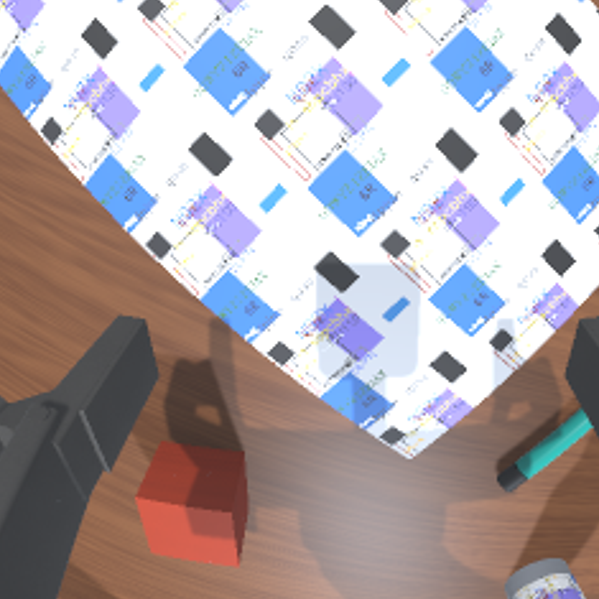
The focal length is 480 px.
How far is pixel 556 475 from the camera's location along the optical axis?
24.1 centimetres

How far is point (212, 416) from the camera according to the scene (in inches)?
9.04

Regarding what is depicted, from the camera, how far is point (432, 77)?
0.164 meters

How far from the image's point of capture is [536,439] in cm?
23.0

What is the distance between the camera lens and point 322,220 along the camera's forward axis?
188mm

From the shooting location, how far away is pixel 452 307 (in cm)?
20.0

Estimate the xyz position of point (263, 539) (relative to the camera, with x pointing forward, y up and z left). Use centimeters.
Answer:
(26.4, -14.4, 2.4)

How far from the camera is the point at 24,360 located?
0.751 ft

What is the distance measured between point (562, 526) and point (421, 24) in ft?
0.995

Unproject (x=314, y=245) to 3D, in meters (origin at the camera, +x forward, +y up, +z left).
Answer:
(0.193, 0.022, -0.006)

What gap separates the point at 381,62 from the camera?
0.535ft
